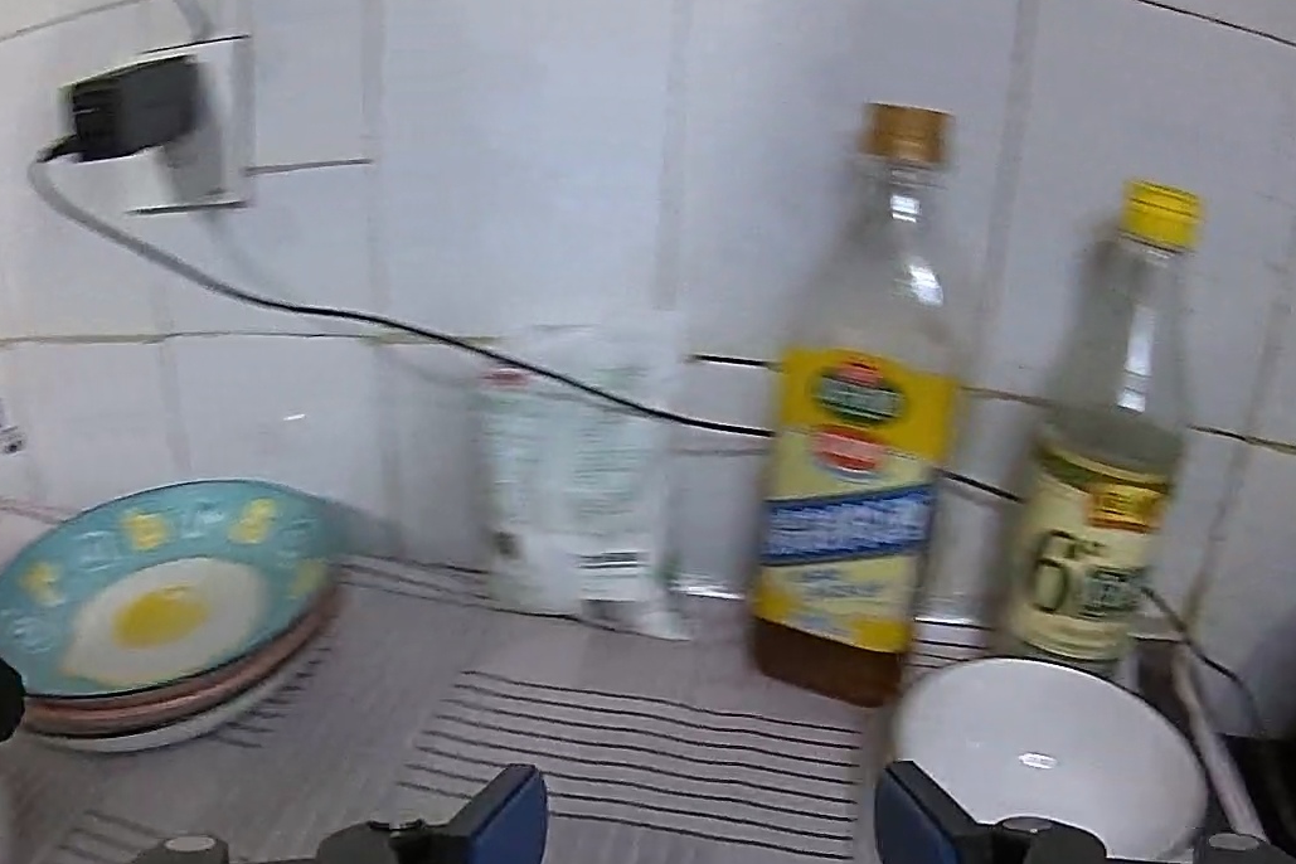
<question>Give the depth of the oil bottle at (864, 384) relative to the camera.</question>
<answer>37.0 cm</answer>
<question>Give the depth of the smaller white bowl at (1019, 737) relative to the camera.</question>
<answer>37.0 cm</answer>
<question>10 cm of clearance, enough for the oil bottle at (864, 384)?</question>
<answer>Yes</answer>
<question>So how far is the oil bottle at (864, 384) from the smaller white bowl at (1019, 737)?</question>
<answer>15.9 cm</answer>
